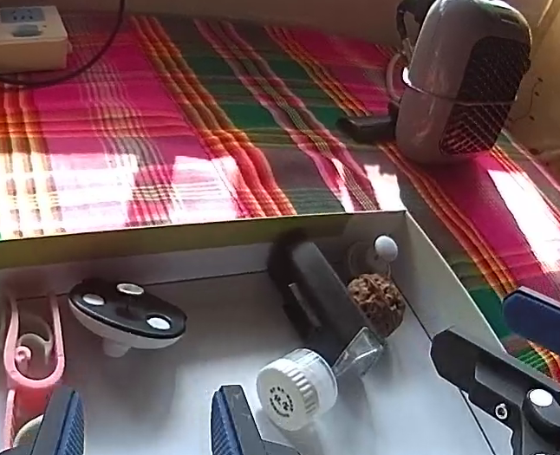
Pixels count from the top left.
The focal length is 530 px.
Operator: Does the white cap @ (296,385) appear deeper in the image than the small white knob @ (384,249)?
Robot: No.
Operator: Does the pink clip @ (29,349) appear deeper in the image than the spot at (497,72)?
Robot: No.
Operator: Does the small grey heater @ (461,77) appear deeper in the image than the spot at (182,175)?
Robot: Yes.
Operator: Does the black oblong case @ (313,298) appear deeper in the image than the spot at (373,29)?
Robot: No.
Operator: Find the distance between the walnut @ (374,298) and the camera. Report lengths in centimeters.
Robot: From the viewpoint of this photo, the walnut @ (374,298) is 23.8 cm away.
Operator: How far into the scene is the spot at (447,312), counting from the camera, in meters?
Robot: The distance from the camera to the spot at (447,312) is 0.252 m.
